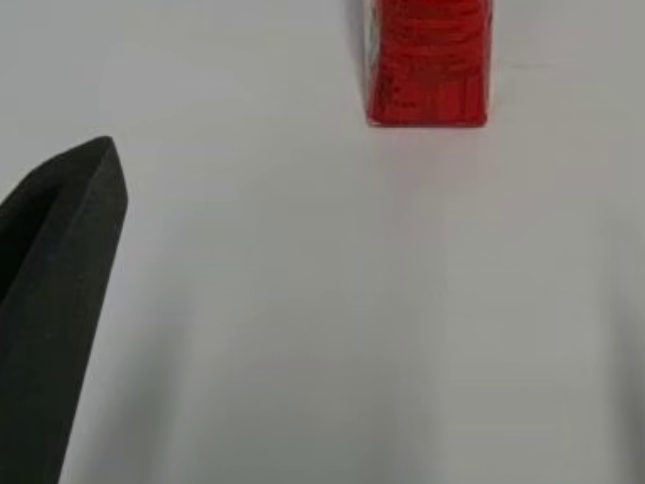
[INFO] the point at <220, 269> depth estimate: 26.5 cm
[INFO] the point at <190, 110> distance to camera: 31.3 cm
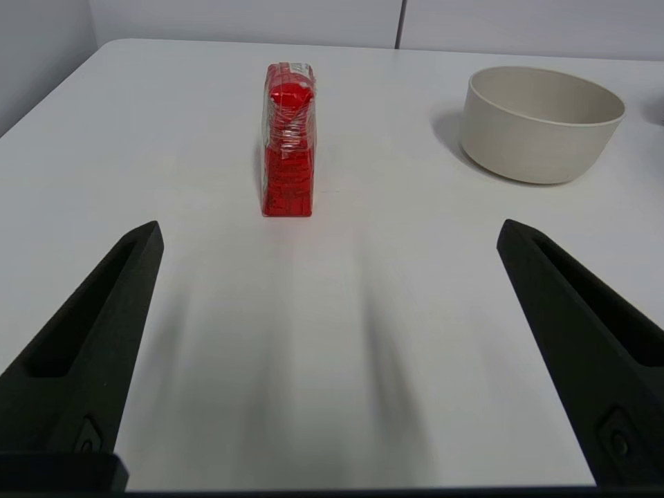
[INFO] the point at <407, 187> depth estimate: 34.1 cm
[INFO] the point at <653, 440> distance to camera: 7.3 cm
